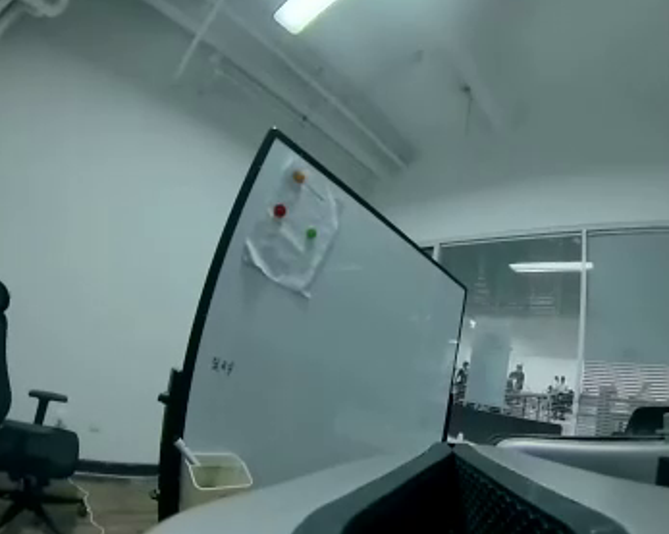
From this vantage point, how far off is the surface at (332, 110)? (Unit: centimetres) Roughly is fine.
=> ~295cm
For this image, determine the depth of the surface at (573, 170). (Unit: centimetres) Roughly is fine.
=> ~173cm
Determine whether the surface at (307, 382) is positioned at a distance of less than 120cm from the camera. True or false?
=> true
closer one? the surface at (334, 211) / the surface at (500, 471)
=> the surface at (500, 471)
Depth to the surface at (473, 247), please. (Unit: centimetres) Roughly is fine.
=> ~222cm
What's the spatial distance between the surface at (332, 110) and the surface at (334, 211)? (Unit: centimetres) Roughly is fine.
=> ~254cm
